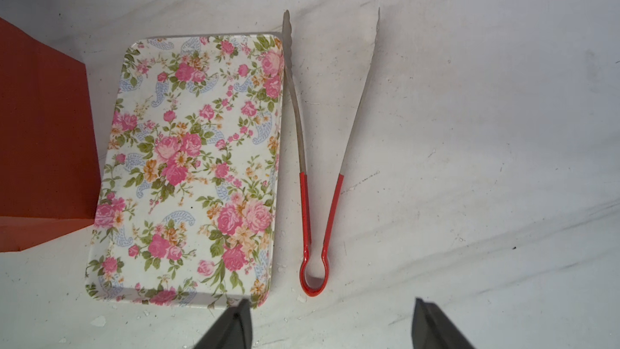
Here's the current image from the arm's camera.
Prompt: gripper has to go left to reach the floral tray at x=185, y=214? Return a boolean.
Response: true

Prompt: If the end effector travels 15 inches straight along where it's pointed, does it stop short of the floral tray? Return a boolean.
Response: false

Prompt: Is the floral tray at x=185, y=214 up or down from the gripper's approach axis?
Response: down

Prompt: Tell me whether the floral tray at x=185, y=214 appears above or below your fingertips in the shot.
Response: above

